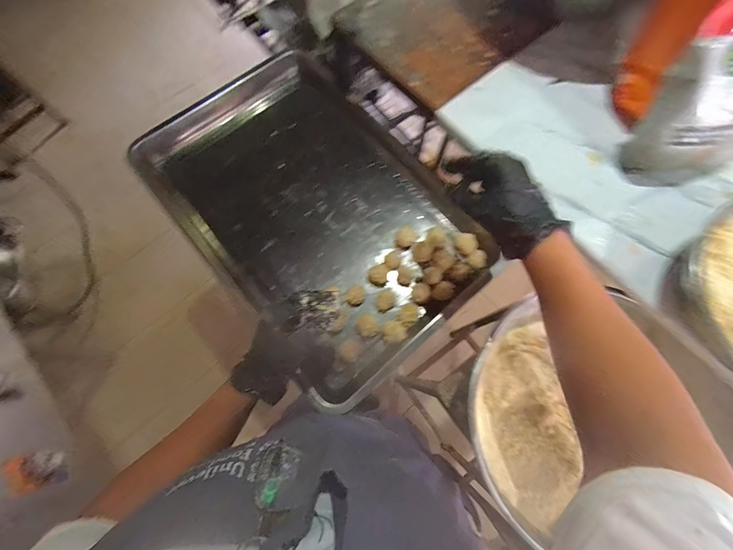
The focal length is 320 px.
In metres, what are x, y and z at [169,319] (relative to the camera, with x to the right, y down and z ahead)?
(-0.807, 0.183, 1.321)

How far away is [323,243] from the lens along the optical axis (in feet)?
1.857

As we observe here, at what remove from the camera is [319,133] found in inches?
24.85

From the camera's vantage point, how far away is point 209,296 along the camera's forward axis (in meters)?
1.344

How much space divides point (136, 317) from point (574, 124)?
5.303 ft

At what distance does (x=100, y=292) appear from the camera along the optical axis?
136.2 centimetres

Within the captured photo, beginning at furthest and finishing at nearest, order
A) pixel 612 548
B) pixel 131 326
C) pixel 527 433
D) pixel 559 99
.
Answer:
pixel 131 326 > pixel 559 99 > pixel 527 433 > pixel 612 548

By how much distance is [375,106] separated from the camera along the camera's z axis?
1.007 metres

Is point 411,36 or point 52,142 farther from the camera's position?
point 52,142

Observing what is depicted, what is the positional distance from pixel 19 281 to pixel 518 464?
172.0 cm

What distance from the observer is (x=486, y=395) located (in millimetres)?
445

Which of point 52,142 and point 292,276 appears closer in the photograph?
point 292,276

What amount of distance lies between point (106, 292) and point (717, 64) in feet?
6.014

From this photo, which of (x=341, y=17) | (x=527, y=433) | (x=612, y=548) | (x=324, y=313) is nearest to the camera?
(x=612, y=548)

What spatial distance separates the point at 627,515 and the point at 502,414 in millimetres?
260

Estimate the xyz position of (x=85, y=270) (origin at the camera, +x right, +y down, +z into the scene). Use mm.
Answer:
(-1154, -20, 1327)

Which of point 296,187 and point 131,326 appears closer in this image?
point 296,187

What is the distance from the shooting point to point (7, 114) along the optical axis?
1575 mm

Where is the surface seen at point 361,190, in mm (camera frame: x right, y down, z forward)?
(-9, -155, 593)

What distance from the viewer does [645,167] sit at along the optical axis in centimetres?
40.9

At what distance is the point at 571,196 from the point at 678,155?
119mm

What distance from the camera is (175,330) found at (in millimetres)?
1331

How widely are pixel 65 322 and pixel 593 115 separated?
174.3 centimetres
